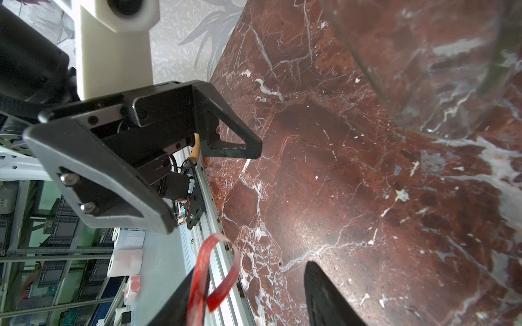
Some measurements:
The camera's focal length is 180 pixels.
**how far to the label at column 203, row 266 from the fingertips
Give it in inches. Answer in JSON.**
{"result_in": 1.1}

